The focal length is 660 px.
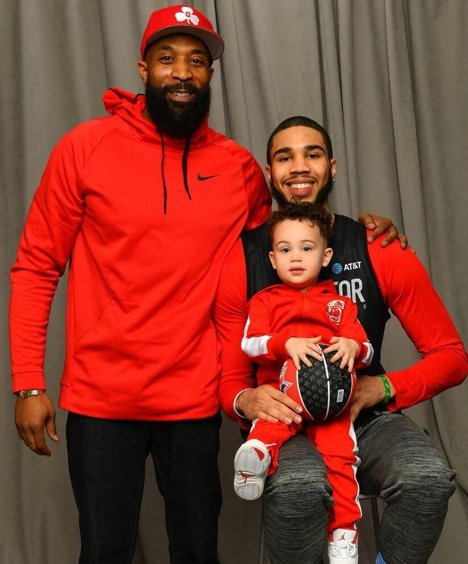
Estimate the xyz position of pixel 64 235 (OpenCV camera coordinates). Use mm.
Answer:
(-466, -128, 1807)

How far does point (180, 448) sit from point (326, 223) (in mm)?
714

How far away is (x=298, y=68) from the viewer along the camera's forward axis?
111 inches

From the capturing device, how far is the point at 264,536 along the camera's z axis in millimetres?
1655

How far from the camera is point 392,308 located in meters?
1.84

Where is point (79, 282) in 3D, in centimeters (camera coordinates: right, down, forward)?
(-42, 0, 179)

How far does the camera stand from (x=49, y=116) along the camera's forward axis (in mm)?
2666

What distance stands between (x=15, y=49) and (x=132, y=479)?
1.82m

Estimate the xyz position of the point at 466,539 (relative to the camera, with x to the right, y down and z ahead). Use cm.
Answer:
(90, 100, 255)

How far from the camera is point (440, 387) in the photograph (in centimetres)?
175

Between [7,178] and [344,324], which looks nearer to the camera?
[344,324]

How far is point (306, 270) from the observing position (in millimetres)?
1710

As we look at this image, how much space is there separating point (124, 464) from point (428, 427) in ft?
5.61

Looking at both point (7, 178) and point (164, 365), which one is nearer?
point (164, 365)

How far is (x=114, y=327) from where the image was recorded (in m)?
1.71

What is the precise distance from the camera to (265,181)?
209 cm

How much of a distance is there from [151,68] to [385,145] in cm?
137

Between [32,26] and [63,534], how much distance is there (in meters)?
2.03

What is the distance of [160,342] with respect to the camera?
1720mm

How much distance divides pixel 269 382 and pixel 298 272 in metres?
0.31

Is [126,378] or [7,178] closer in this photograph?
[126,378]
